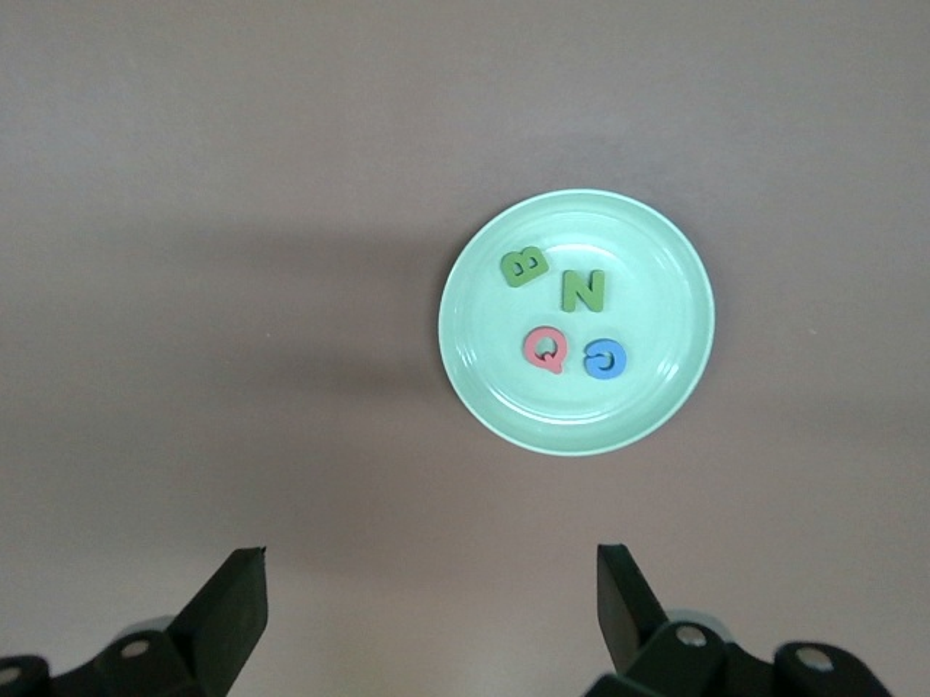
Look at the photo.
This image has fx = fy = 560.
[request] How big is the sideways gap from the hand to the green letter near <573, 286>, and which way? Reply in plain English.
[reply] Roughly 90 mm right for the green letter near <573, 286>.
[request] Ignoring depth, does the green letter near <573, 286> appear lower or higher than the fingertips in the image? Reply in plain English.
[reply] In the image, the green letter near <573, 286> appears higher than the fingertips.
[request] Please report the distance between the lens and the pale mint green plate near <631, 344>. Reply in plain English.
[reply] About 423 mm from the camera.
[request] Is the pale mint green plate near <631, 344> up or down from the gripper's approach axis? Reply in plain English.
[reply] In the gripper's own frame, pointing straight at the pale mint green plate near <631, 344> requires the gripper to move up.
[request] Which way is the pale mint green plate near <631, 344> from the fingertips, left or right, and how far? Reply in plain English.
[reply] Maybe 136 mm right.
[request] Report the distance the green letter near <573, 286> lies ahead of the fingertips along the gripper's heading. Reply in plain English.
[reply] 257 mm in the pointing direction.
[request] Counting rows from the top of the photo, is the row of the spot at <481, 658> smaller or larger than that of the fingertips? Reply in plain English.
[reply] The row number is larger for the spot at <481, 658>.
